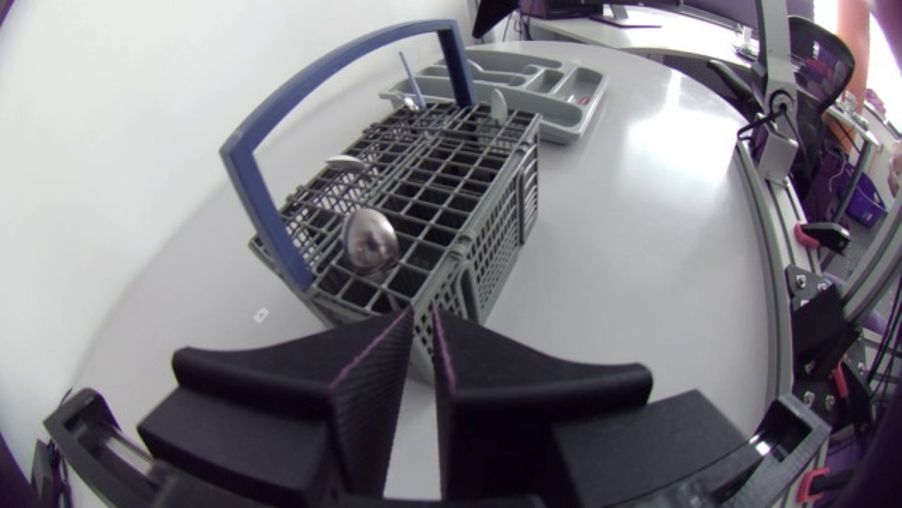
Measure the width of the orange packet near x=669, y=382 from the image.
not in this picture

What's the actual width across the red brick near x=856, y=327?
not in frame

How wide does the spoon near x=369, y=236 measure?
1.1 inches

